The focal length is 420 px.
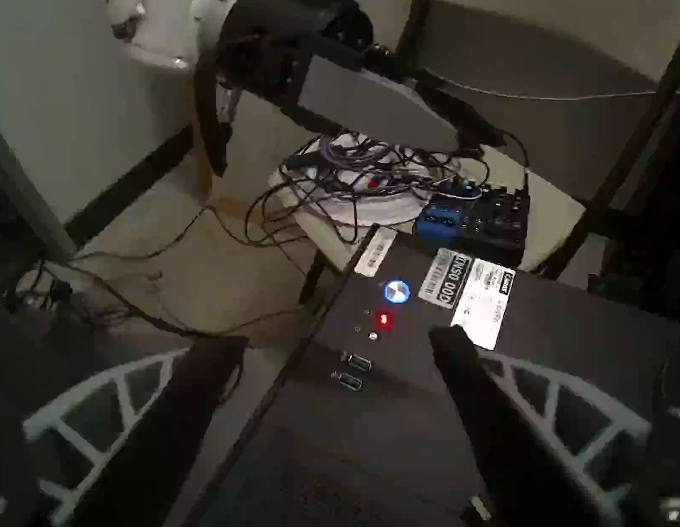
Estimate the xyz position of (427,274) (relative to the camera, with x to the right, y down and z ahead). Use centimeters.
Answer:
(6.5, 0.8, 30.3)

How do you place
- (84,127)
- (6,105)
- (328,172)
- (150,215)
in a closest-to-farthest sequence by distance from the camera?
1. (328,172)
2. (6,105)
3. (84,127)
4. (150,215)

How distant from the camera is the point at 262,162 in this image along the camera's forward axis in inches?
47.30

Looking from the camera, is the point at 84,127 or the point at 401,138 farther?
the point at 84,127

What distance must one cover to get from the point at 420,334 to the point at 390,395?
0.154 feet

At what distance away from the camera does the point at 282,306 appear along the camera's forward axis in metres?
1.094

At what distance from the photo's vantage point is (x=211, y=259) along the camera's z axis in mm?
1200

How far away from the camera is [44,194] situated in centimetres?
106.5

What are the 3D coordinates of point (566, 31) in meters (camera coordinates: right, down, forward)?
(0.352, -0.355, 0.569)

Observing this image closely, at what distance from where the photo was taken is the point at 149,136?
1.325m

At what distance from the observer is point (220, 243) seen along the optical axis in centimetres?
123.7

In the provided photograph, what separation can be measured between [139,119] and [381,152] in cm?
96.1

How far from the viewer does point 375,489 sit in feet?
0.708

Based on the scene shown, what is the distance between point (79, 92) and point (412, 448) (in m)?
1.262

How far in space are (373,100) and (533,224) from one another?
52.0cm

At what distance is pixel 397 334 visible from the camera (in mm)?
273

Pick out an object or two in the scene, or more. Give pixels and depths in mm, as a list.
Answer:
- red light [383,321]: 279 mm

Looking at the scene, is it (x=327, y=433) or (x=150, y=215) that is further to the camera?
(x=150, y=215)
